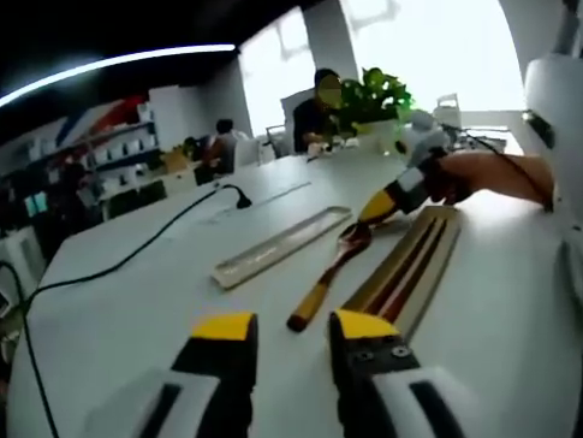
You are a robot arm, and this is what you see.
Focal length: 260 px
Please identify which of the long cutlery case @ (409, 278) and the wooden spoon @ (327, 278) is nearest the camera.
A. the wooden spoon
B. the long cutlery case
Answer: B.
Depth reading at the white worktop @ (144, 314)?
A. 6cm
B. 9cm
C. 15cm
D. 23cm
Answer: D.
Depth-wise, the case lid @ (279, 247) or point (302, 366): which comes first?
A. point (302, 366)
B. the case lid @ (279, 247)
Answer: A.
Depth comparison between point (475, 93) and point (113, 374): which is farther?
A. point (475, 93)
B. point (113, 374)
Answer: A.
